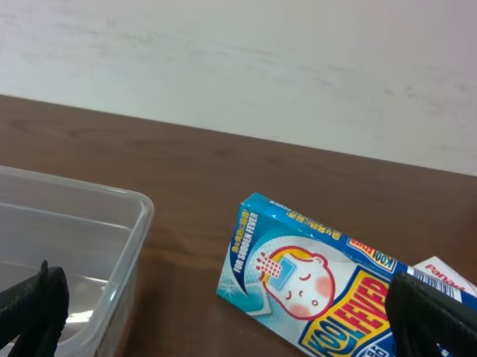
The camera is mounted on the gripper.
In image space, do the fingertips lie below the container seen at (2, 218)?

Yes.

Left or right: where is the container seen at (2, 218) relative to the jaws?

Left.

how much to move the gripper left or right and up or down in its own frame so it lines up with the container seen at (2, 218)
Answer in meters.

0.183 meters left / 0.067 meters down.

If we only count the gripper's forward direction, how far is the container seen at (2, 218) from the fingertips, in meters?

0.150 meters.

